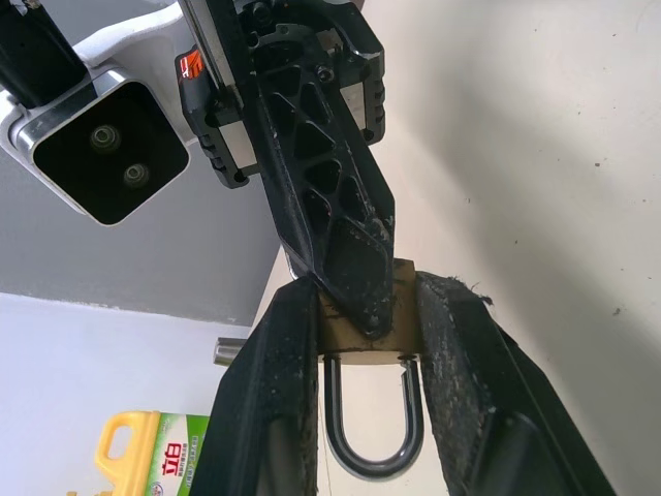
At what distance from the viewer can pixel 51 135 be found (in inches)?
4.77

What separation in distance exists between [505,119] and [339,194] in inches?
5.29

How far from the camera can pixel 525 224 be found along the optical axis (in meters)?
0.170

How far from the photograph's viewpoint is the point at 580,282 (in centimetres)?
13.9

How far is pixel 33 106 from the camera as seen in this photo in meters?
0.124

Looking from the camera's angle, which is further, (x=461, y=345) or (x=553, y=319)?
(x=553, y=319)

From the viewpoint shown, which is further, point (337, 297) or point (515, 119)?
point (515, 119)

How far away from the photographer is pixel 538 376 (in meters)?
0.065

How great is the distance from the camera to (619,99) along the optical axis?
13.8 cm

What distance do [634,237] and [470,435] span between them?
0.099 m

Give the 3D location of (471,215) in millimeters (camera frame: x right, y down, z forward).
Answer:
(72, -18, 206)

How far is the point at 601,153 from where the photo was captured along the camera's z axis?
0.462ft

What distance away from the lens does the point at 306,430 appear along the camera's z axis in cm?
6.2

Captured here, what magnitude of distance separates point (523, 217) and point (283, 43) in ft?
0.388

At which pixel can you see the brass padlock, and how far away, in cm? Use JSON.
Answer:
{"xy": [351, 346], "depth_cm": 8.6}

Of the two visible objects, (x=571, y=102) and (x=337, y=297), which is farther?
(x=571, y=102)

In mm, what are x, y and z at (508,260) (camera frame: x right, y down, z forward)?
(77, 4, 175)

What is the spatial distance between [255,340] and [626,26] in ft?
0.534
